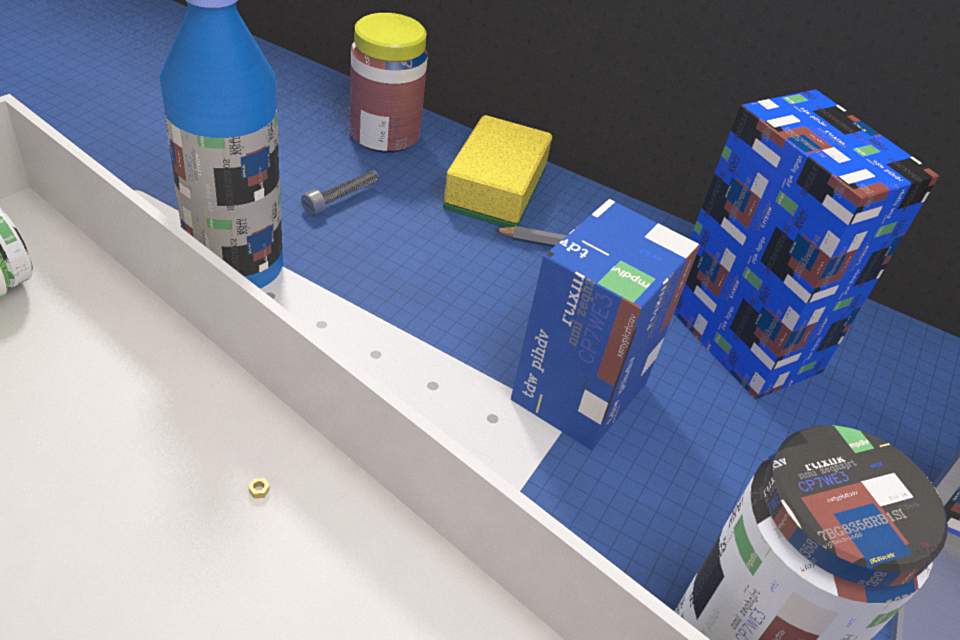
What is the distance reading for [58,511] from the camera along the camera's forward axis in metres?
0.453

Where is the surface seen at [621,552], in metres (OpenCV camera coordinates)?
(0.079, 0.129, 0.482)

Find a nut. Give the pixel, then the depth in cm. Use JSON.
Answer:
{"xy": [257, 484], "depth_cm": 47.8}

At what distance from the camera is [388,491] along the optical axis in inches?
19.20

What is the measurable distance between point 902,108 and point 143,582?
2.064 feet

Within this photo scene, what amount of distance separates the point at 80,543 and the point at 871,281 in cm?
48.1

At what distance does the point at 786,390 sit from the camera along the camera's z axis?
23.22 inches

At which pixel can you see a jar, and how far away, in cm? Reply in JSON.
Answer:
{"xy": [820, 543], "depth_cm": 32.6}

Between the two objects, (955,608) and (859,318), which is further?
(859,318)

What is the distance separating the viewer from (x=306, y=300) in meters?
0.593

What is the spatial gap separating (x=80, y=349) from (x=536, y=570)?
1.027ft

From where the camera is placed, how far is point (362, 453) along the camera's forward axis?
19.18 inches

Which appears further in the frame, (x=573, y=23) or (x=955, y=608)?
(x=573, y=23)

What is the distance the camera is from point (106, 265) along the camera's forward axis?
589 mm

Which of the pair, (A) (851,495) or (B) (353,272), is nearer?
(A) (851,495)

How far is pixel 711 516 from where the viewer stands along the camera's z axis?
1.663ft

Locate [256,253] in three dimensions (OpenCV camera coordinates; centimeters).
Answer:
(-14.8, -4.4, 57.3)

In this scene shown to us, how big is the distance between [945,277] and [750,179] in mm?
311

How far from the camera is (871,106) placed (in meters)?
0.688
